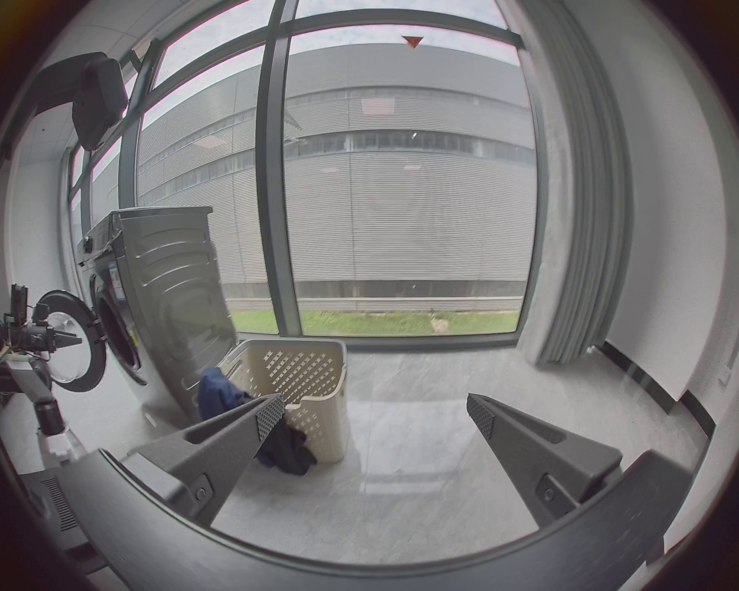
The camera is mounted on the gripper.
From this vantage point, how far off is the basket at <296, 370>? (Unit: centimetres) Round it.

From the viewpoint of this photo, the basket at <296, 370> is 67 cm away.

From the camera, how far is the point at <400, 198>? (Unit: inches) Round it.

The camera sees the point at <400, 198> at a depth of 37 in.

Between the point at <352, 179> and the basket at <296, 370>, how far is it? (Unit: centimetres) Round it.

The direct distance between the basket at <296, 370> and the point at <352, 179> works out to 91 cm.

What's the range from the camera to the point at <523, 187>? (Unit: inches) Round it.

Along the camera's viewing axis, the point at <523, 187> is 34 in out.

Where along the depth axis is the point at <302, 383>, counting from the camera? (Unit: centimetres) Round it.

The estimated depth of the point at <302, 383> from the camera is 69 cm.

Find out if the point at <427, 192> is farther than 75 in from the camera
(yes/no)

no

